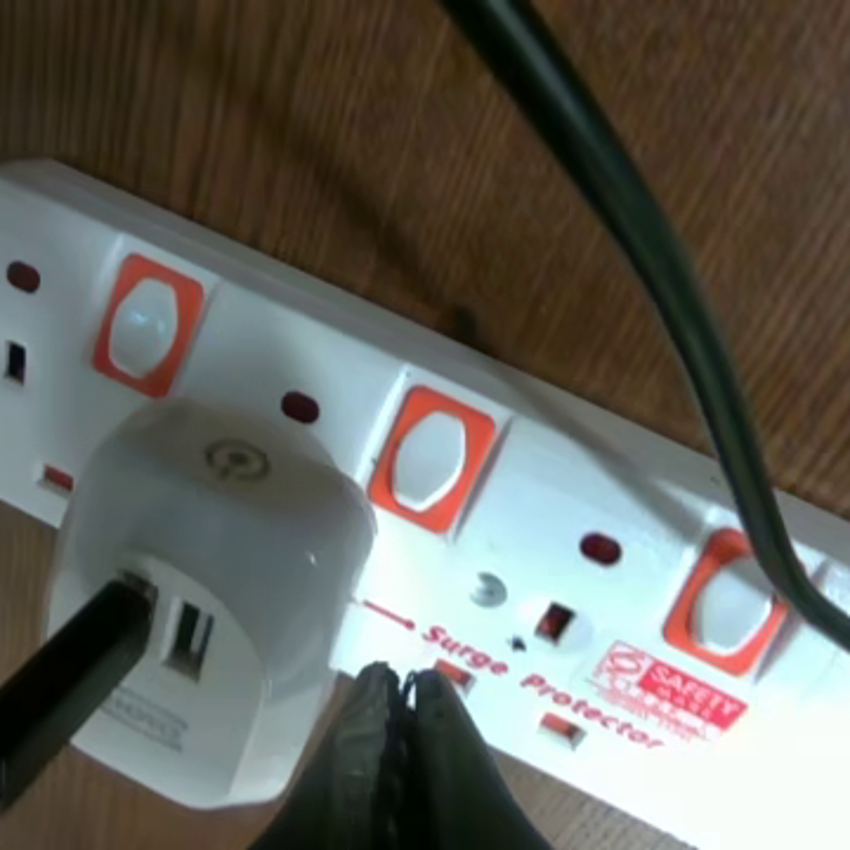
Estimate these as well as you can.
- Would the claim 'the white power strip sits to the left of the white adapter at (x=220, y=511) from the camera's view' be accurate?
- no
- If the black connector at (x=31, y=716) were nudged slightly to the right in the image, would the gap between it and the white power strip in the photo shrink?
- yes
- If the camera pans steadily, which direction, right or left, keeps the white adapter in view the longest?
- left
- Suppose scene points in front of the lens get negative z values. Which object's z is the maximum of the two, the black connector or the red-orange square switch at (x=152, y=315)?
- the black connector
